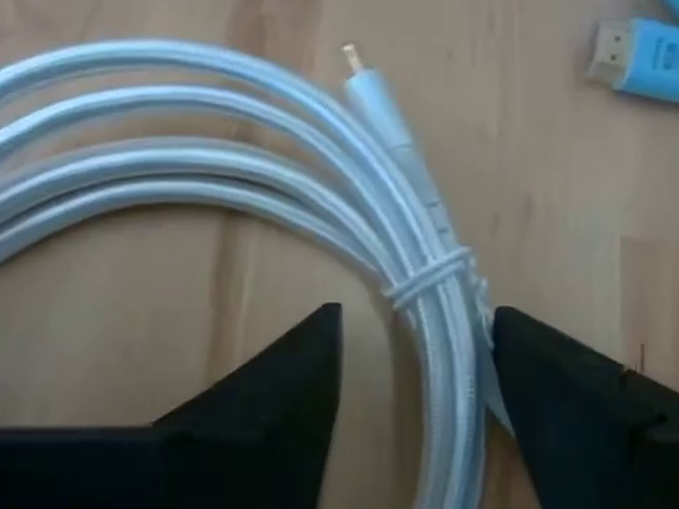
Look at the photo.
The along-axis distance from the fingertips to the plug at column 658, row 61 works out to 42mm.
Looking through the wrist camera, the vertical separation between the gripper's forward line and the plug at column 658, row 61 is 57mm up.
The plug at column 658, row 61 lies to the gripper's right.
